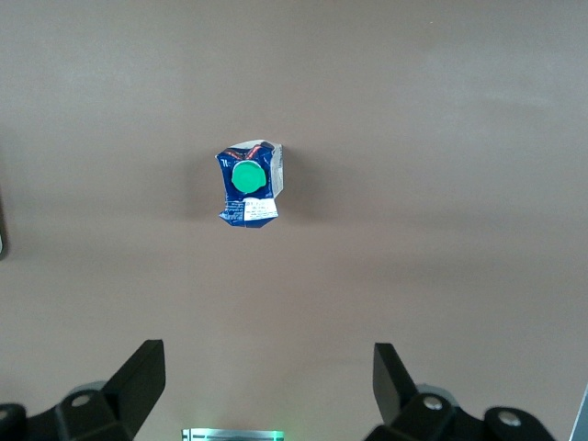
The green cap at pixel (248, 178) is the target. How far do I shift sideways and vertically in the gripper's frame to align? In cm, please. left: 3.6, then up: 8.0
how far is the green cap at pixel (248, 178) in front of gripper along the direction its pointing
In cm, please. 21.1
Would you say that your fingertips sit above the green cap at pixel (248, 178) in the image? no
